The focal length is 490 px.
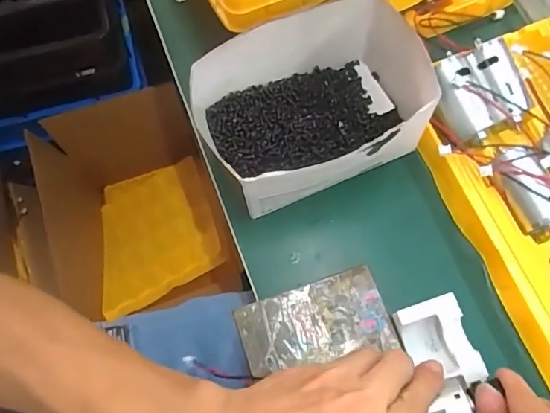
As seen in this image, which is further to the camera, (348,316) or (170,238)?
(170,238)

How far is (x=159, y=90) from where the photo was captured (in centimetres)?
87.5

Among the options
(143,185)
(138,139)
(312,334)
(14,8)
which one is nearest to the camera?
(312,334)

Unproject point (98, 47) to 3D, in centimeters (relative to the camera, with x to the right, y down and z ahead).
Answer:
(-27.9, -25.2, 77.8)

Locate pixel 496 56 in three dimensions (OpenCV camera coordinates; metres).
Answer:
(0.160, -0.109, 0.343)

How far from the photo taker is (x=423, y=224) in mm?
360

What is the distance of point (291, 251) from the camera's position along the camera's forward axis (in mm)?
358

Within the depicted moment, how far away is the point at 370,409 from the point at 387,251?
14.2 centimetres

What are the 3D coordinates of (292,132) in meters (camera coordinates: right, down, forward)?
(0.013, -0.056, 0.369)

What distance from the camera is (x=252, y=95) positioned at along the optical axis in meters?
0.373

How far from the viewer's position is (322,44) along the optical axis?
1.189 feet

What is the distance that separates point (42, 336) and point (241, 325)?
0.396 feet

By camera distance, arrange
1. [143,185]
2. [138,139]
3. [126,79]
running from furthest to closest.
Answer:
[143,185] → [138,139] → [126,79]

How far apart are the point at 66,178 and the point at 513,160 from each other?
95.8 cm

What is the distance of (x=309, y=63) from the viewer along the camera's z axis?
14.88 inches

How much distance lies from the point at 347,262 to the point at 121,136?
72.7cm

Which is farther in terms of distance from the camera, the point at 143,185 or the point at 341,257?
the point at 143,185

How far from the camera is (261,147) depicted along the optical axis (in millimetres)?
352

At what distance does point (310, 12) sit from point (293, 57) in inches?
1.71

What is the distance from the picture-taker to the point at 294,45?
356mm

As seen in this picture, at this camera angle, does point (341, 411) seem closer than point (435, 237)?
Yes

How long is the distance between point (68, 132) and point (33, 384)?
0.761m

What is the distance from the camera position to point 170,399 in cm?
24.5
